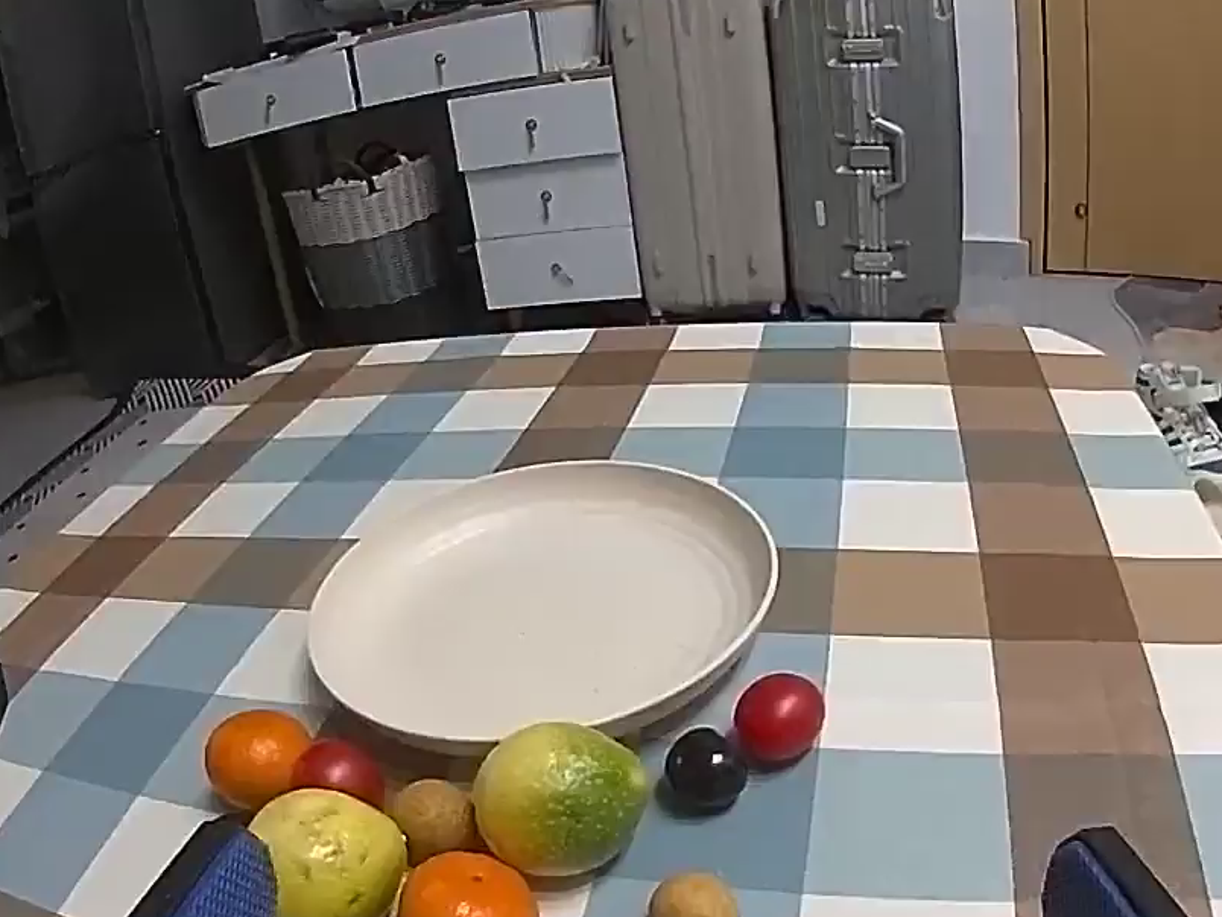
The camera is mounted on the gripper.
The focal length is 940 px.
- if the fingers only open to 3 centimeters, is the green-yellow fruit located at (560,799) narrow enough for them? True or false?
- False
- Does moving the green-yellow fruit located at (560,799) to where the cream plate located at (595,592) is mean moving it farther from the camera or closer to the camera?
- Farther
- Thinking about the tan fruit located at (695,916), would the cream plate located at (595,592) need to go farther away from the camera or closer to the camera to end up in the same spot?
- Closer
- In image coordinates, must the tan fruit located at (695,916) move up or down to reach the cream plate located at (595,592)?
- Up
- Does the cream plate located at (595,592) need to move down or up in the image so that it reaches the green-yellow fruit located at (560,799)?
- Down
